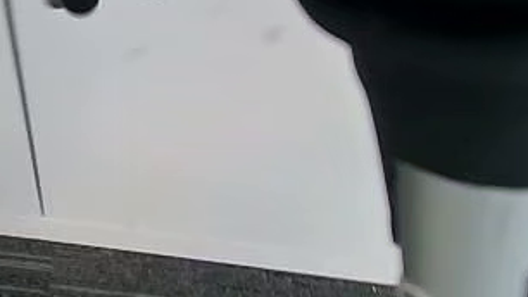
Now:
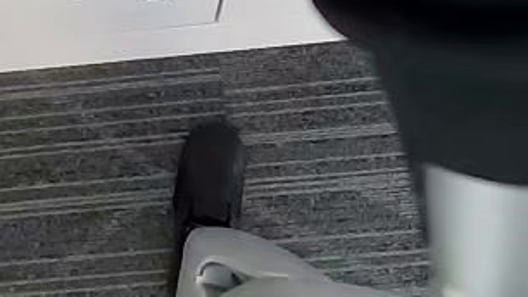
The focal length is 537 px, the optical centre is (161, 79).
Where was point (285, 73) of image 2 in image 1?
[114, 278]
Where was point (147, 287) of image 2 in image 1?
out of view
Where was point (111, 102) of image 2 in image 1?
out of view
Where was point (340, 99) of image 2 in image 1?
out of view
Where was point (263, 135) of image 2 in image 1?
out of view
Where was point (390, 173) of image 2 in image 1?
out of view
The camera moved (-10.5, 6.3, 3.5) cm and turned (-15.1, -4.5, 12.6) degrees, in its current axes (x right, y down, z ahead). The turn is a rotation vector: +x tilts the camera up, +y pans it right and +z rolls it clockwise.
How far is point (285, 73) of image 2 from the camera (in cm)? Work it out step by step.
Same point in image 1: (114, 278)
Lens distortion: small
Without the rotation = (114, 278) rotated by (15.1, 4.5, -12.6) degrees = (185, 130)
Disparity in x = 185 - 285 = -100 px
Pixels from centre = 185 - 161 = 24 px
Depth = (focal length * move right - pixels from centre * move ahead) / disparity = (537 * (-10.5) - 24 * 3.5) / (-100) = (-5638.5 - 84) / (-100) = -5722.5 / (-100) = 57.2 cm
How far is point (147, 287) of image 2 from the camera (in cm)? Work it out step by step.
Same point in image 1: out of view, so can't triangulate
Depth ≈ 54.8 cm
